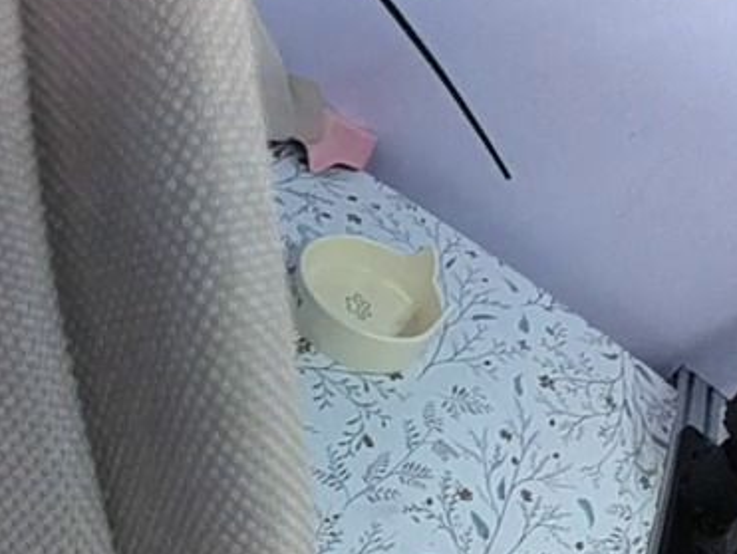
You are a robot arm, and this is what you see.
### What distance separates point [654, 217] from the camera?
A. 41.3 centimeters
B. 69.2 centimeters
B

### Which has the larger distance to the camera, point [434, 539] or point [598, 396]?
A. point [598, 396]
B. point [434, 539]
A

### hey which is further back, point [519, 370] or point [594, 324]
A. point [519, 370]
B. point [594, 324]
B

